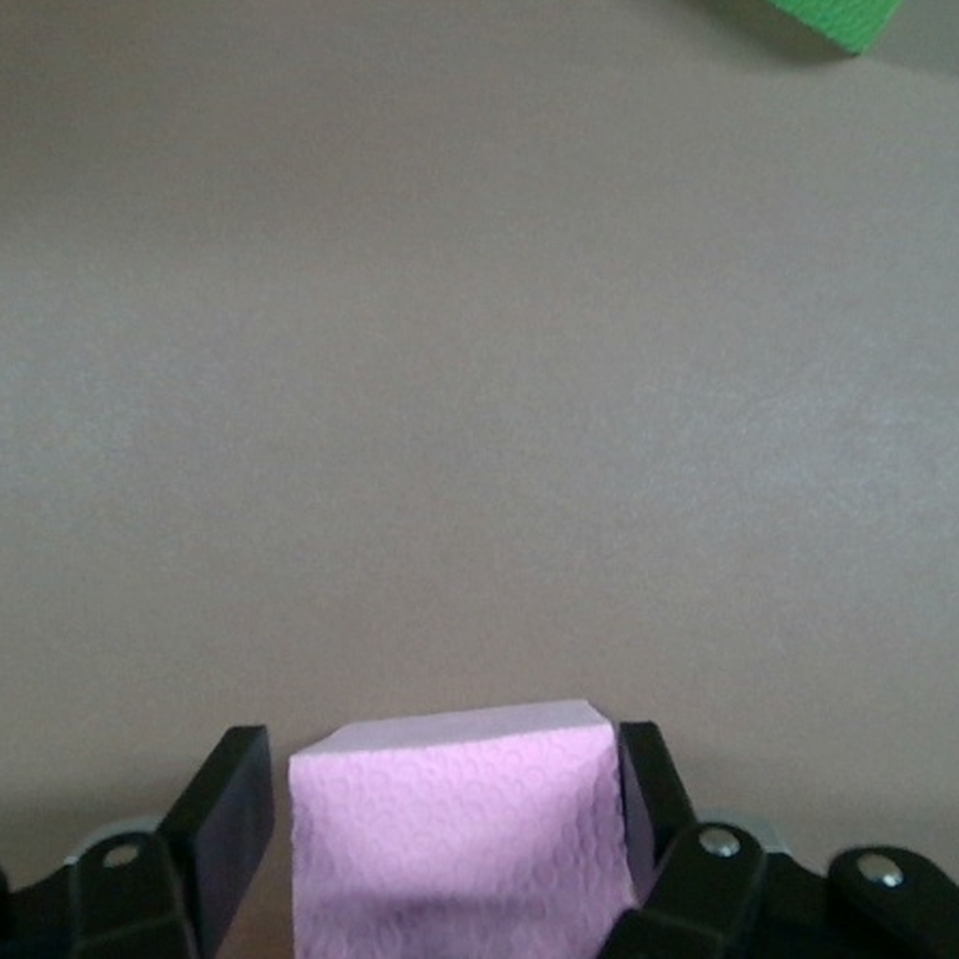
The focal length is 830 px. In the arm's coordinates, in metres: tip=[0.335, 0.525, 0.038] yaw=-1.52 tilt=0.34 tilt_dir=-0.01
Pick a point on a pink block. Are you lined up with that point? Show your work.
Pink block: at (454, 836)
Where the gripper would land: (444, 751)
Offset right in the picture ≈ 0.002 m
Offset up in the picture ≈ -0.012 m
Picture right, in the arm's axes = (cos(yaw), sin(yaw)) = (cos(-1.52), sin(-1.52)) = (0.051, -0.999)
Picture up, in the arm's axes = (-sin(yaw), cos(yaw)) = (0.999, 0.051)
Move = offset right * picture right + offset up * picture up = 0.002 * (0.051, -0.999) + (-0.012) * (0.999, 0.051) = (-0.012, -0.003) m
Goal = tip + move = (0.335, 0.525) + (-0.012, -0.003) = (0.323, 0.522) m
Distance to move = sqrt((-0.012)^2 + (-0.003)^2) = 0.012 m
Lined up (within 0.02 m)? 0.012 < 0.02, so yes
